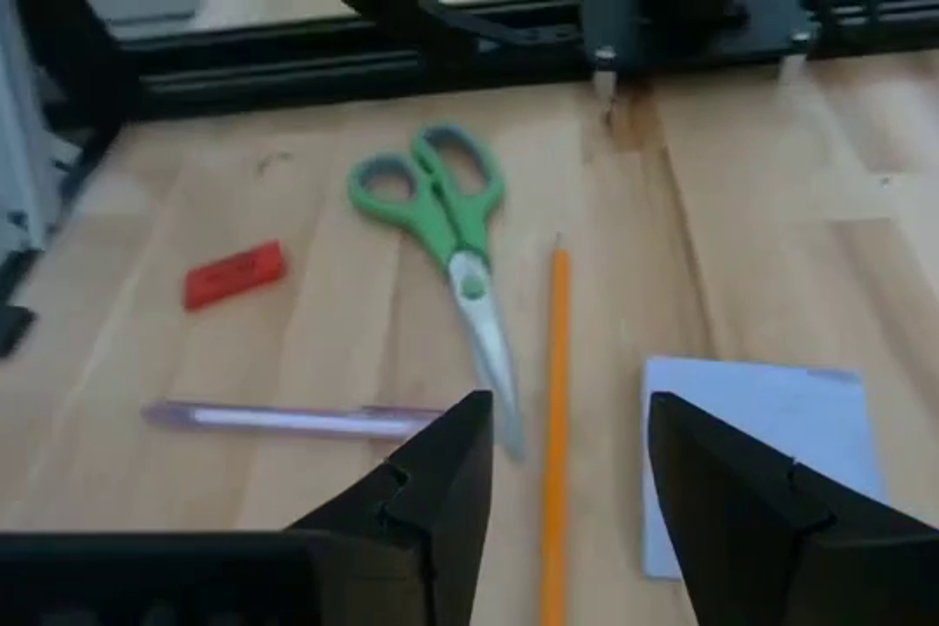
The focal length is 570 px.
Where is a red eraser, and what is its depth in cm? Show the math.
Pixel: (253, 268)
Opposite edges: (185, 293), (283, 257)
Apparent size = √((283 − 185)² + (293 − 257)²) = 104 px
Real size ≈ 4.8 cm
Depth = focal length × real size / apparent size = 570 × 4.8 / 104 = 26.3 cm
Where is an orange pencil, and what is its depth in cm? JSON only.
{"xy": [553, 529], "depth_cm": 19.2}
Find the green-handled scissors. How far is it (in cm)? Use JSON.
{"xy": [442, 214], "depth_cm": 27.9}
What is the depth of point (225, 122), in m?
0.358
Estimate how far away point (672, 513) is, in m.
0.092
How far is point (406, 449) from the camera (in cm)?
7.8
